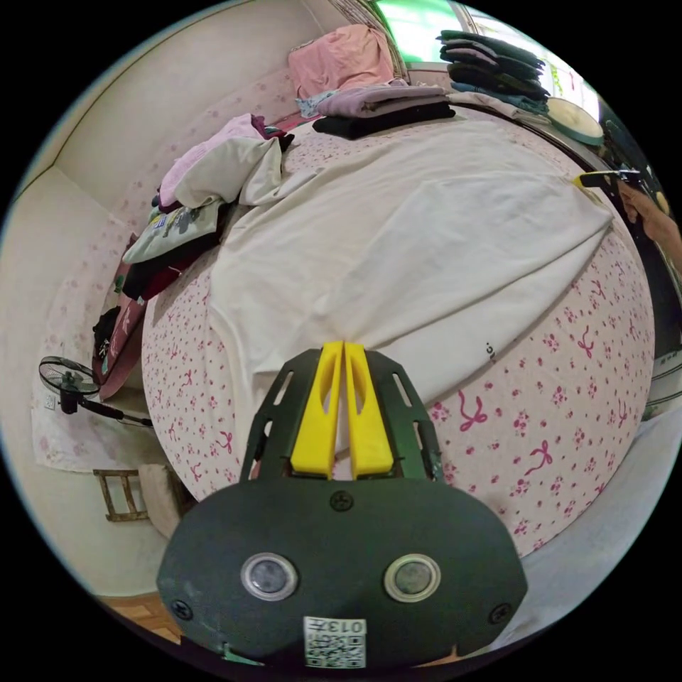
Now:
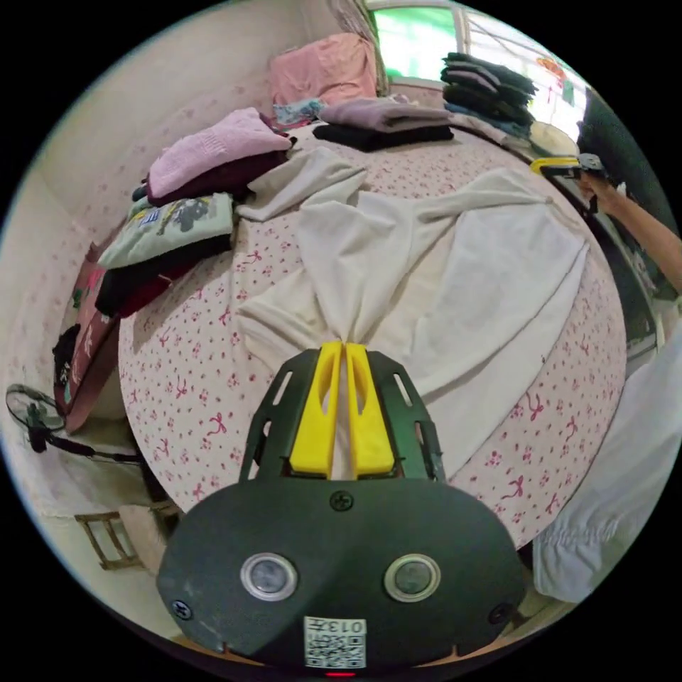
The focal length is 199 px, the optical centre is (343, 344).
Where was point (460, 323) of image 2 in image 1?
[367, 301]
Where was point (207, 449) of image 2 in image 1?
[178, 397]
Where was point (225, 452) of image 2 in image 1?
[187, 400]
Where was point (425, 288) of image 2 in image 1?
[348, 268]
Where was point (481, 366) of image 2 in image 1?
[383, 351]
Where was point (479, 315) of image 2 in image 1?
[395, 292]
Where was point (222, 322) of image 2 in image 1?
[203, 303]
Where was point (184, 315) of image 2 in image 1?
[184, 297]
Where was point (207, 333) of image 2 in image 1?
[193, 311]
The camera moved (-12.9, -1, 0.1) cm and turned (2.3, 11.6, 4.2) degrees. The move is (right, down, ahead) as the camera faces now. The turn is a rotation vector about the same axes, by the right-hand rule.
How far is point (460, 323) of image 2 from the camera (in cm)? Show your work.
Match in image 1: (367, 301)
Lens distortion: too large to triangulate
Estimated depth: about 17.1 cm
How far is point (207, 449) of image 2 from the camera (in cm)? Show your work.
Match in image 1: (178, 397)
Lens distortion: too large to triangulate
Estimated depth: about 17.3 cm
